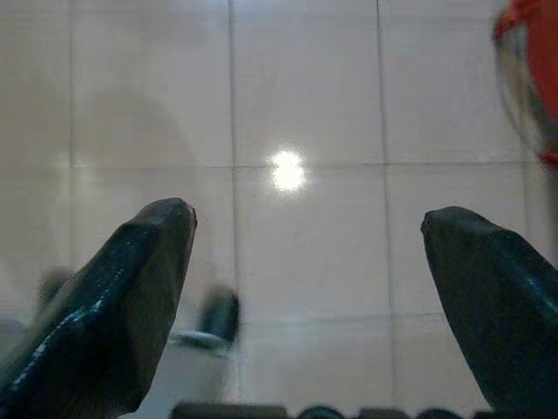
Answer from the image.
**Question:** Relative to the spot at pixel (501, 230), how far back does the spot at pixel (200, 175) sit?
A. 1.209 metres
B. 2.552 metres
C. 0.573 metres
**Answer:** C

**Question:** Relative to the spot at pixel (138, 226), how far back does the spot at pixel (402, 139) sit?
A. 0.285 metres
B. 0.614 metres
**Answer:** B

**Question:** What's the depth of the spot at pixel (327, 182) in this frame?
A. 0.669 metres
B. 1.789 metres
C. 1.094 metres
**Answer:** A

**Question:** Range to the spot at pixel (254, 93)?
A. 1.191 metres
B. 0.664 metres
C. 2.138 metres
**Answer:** B

